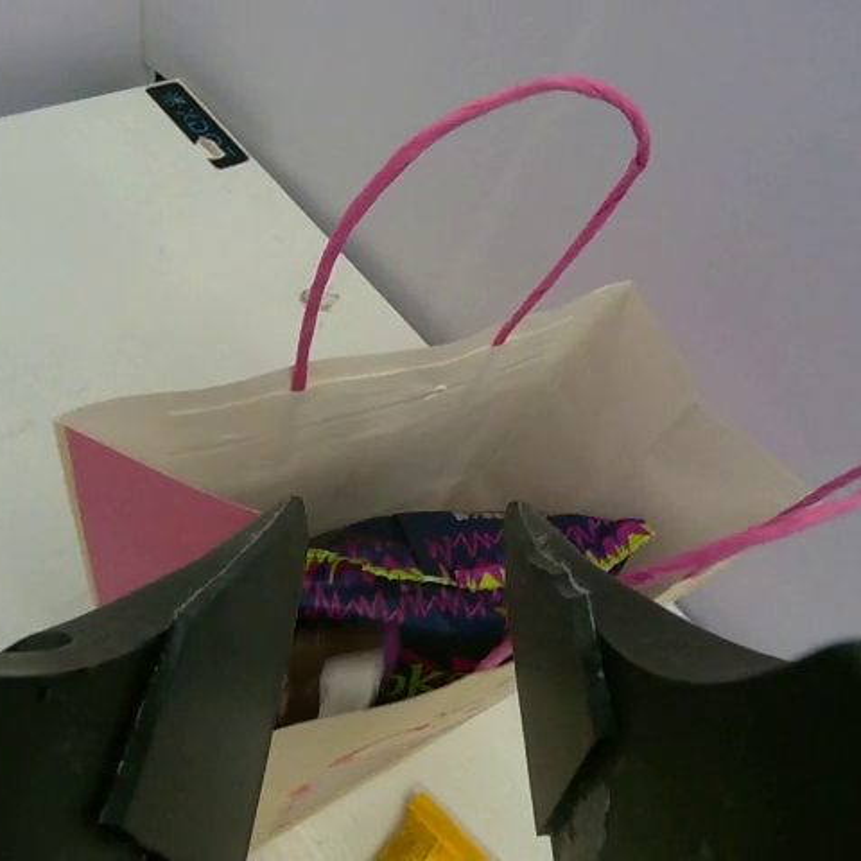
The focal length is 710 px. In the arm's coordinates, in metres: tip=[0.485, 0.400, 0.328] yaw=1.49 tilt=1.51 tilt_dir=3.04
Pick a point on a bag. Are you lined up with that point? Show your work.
Bag: pixel (562, 411)
Spot straight below the gripper: (246, 770)
Offset right in the picture ≈ 0.093 m
Offset up in the picture ≈ 0.114 m
Picture right, in the arm's axes = (cos(yaw), sin(yaw)) = (cos(1.49), sin(1.49)) = (0.081, 0.997)
Picture up, in the arm's axes = (-sin(yaw), cos(yaw)) = (-0.997, 0.081)
Move = offset right × picture right + offset up × picture up = 0.093 × (0.081, 0.997) + 0.114 × (-0.997, 0.081) = (-0.106, 0.102) m
Goal = tip + move = (0.485, 0.400) + (-0.106, 0.102) = (0.379, 0.502) m
Length of the move = √((-0.106)² + 0.102²) = 0.147 m
Lined up (within 0.02 m)? 0.147 ≥ 0.02, so no
